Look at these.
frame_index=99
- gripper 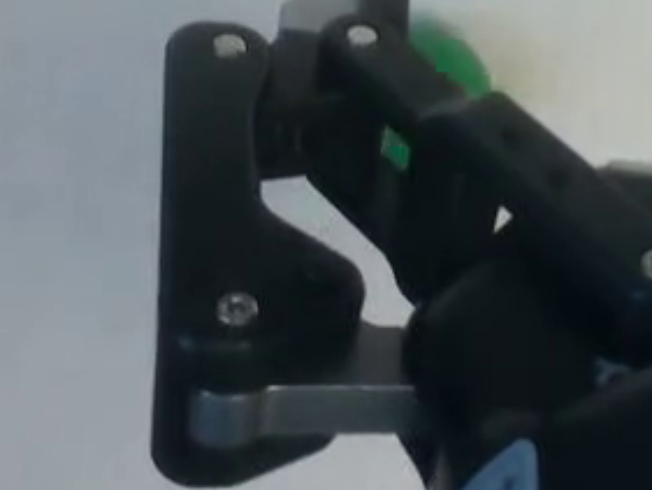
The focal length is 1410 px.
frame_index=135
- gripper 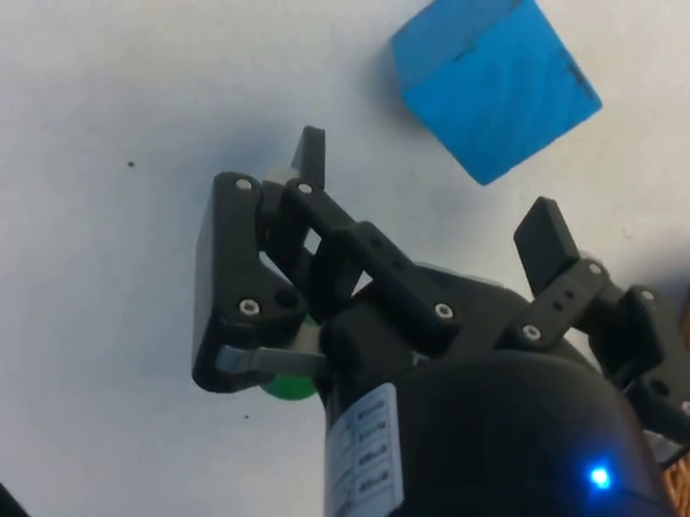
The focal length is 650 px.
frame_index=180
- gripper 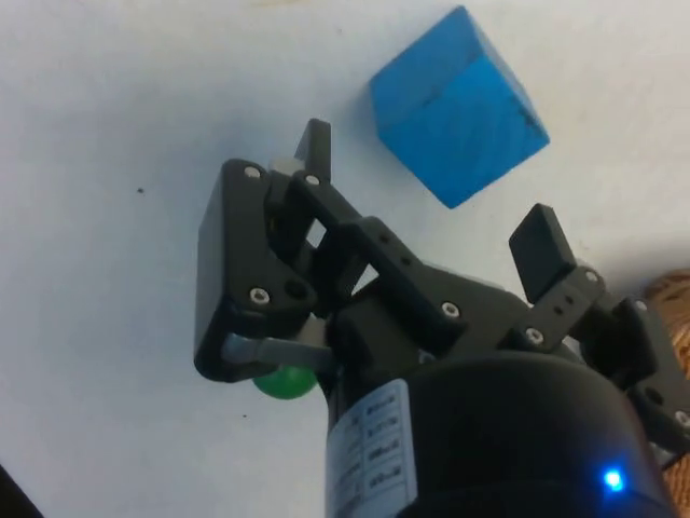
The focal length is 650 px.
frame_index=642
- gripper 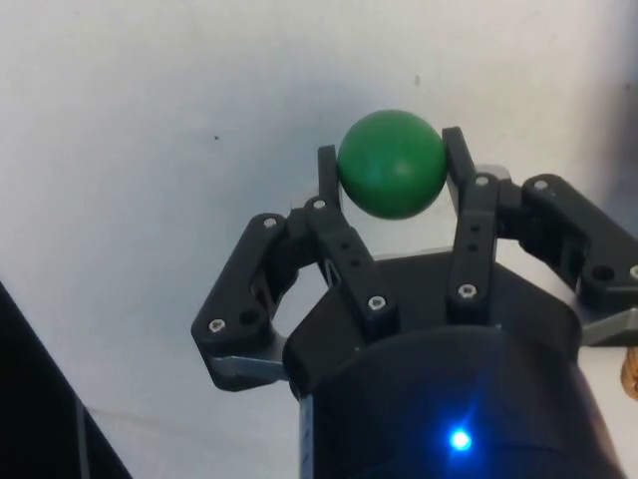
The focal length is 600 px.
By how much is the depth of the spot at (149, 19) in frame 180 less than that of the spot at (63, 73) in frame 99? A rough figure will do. 18 centimeters
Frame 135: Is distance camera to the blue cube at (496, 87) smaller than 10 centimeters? No
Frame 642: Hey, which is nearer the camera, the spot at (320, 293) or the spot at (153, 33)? The spot at (153, 33)
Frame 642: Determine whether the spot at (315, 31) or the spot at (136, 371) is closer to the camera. The spot at (315, 31)
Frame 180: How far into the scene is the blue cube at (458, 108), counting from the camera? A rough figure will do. 24 centimeters
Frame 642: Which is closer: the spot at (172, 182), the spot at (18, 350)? The spot at (172, 182)
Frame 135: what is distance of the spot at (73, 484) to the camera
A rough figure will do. 45 centimeters
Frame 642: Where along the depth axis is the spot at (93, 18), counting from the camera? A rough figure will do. 30 centimeters
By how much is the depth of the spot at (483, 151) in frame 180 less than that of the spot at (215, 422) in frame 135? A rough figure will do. 15 centimeters
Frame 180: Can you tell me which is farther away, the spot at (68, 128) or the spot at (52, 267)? The spot at (52, 267)
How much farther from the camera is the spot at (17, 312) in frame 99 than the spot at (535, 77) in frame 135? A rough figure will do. 31 centimeters
